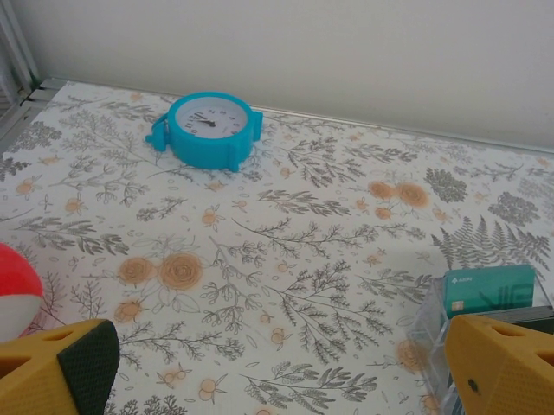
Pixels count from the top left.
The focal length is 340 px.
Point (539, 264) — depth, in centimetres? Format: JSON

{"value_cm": 38.5}

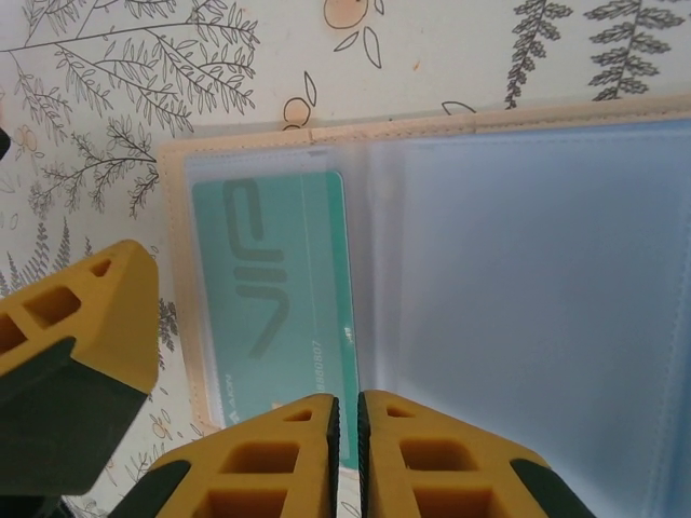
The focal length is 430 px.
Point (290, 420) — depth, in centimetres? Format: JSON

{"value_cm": 7.8}

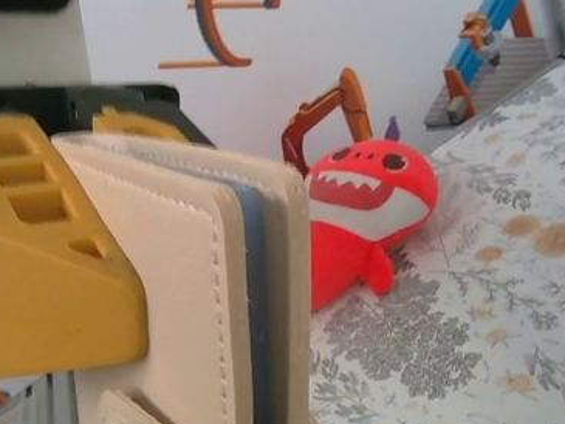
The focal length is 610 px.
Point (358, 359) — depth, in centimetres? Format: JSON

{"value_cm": 49.4}

